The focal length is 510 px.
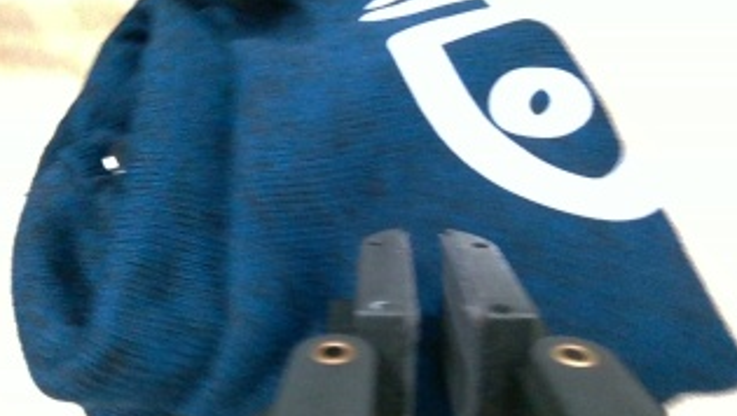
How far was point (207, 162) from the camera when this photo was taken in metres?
0.123

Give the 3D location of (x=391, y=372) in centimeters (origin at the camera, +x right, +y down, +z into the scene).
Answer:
(0.3, 2.3, 7.1)

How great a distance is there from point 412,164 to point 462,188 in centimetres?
1.3

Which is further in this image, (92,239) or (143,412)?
(92,239)

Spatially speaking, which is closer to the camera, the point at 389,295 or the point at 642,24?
the point at 389,295

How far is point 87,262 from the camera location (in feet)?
0.392

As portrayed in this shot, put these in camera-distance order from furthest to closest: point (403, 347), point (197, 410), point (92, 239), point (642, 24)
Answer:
point (642, 24) > point (92, 239) > point (197, 410) > point (403, 347)

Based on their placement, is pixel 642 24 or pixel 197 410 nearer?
pixel 197 410

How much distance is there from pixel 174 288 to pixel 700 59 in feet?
0.760

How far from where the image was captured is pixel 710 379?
0.095m

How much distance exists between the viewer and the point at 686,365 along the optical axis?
0.312 ft

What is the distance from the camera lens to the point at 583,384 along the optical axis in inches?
2.34

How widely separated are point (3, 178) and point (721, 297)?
256 millimetres

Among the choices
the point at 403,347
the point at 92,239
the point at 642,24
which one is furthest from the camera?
the point at 642,24

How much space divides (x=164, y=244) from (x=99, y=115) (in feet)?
0.263

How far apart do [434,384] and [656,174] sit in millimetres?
135

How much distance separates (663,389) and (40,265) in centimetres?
13.4

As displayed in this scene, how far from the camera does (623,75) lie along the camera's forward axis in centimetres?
21.6

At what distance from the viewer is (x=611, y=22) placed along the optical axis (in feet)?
0.787

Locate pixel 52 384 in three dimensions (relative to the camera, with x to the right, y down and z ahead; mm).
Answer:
(-62, 34, 97)

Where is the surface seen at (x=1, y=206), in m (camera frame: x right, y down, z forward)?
(-0.137, 0.000, 0.189)

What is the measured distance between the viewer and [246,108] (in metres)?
0.134

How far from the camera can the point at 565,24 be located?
9.48 inches
